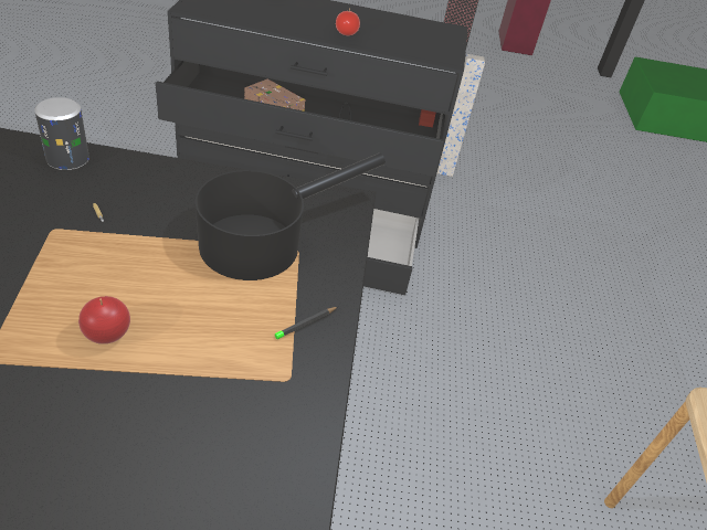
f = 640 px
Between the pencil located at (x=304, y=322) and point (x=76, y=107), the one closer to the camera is the pencil located at (x=304, y=322).
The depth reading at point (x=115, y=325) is 0.86 meters.
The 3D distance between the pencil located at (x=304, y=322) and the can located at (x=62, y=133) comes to 0.56 meters.
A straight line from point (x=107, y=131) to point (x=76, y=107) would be 1.50 meters long.
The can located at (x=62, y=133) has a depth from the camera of 1.11 meters.
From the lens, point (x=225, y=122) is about 1.85 meters away.
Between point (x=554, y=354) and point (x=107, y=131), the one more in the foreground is point (x=554, y=354).
